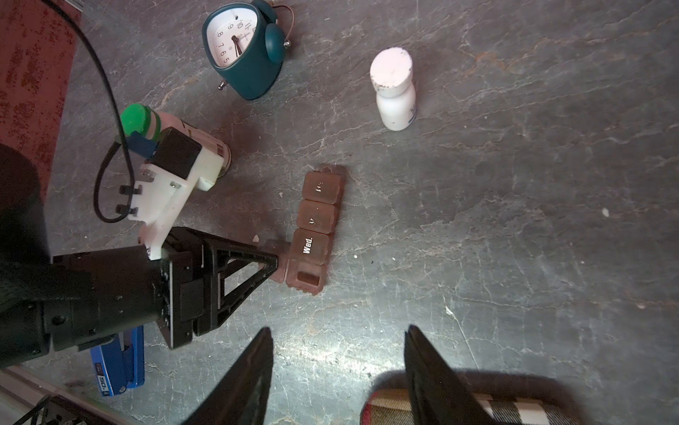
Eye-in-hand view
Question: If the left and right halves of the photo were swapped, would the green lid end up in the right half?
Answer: yes

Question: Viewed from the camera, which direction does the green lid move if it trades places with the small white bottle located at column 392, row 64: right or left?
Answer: right

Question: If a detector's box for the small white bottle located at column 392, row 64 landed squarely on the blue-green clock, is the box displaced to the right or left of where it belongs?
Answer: left

